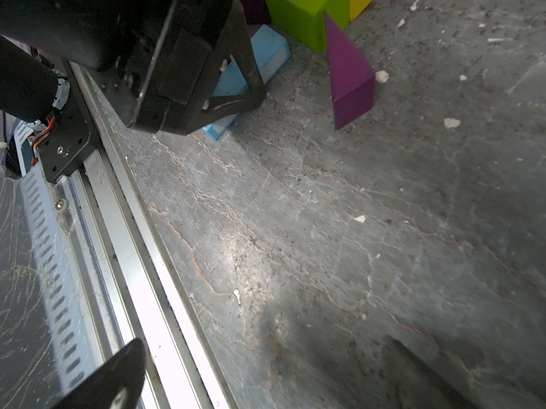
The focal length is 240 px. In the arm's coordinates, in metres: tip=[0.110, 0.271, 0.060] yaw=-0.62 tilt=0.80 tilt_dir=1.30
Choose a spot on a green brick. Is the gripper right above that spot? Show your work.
Green brick: at (296, 15)
Going straight down, the gripper lands at: (298, 329)
Gap right in the image ~ 0.010 m
Gap up in the image ~ 0.191 m
Image right, in the arm's axes = (cos(yaw), sin(yaw)) = (cos(-0.62), sin(-0.62)) = (0.814, -0.581)
Image up, in the arm's axes = (-sin(yaw), cos(yaw)) = (0.581, 0.814)
Move = gap right * image right + gap up * image up = 0.010 * (0.814, -0.581) + 0.191 * (0.581, 0.814) = (0.119, 0.150) m
New position = tip + move = (0.110, 0.271) + (0.119, 0.150) = (0.229, 0.421) m
Distance to move = sqrt(0.119**2 + 0.150**2) = 0.191 m
Lined up (within 0.02 m)? 0.191 >= 0.02, so no
